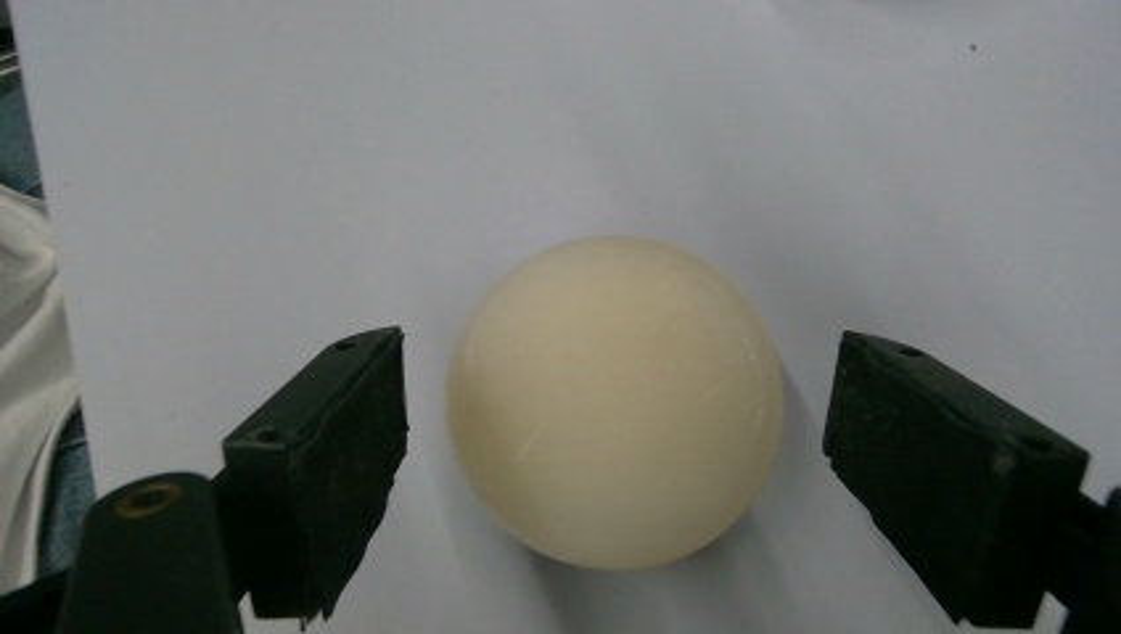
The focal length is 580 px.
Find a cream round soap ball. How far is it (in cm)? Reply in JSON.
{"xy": [617, 379], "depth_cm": 10.7}
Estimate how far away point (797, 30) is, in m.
0.173
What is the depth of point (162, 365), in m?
0.157
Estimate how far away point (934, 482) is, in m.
0.073
